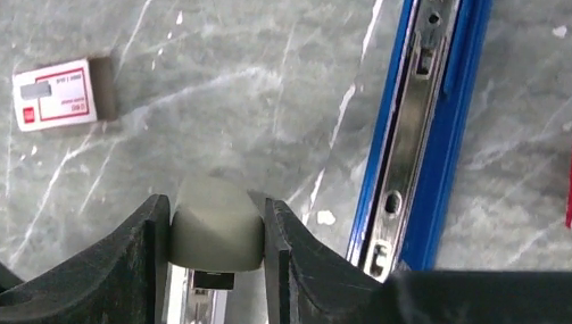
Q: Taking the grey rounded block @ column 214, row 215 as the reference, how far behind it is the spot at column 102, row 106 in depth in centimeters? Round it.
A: About 14 cm.
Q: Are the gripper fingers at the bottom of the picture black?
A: Yes, they are black.
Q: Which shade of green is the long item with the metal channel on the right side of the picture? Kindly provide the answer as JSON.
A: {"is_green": false, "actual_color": "blue", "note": "The long item with the metal channel is blue, not green."}
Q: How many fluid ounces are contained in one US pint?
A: 16 US fluid ounces
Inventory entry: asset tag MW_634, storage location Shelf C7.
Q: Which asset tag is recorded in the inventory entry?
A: MW_634
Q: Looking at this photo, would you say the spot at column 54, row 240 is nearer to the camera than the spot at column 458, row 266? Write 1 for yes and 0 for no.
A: 0
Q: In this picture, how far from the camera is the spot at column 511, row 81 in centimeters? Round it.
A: About 20 cm.
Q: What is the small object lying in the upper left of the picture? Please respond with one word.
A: Box
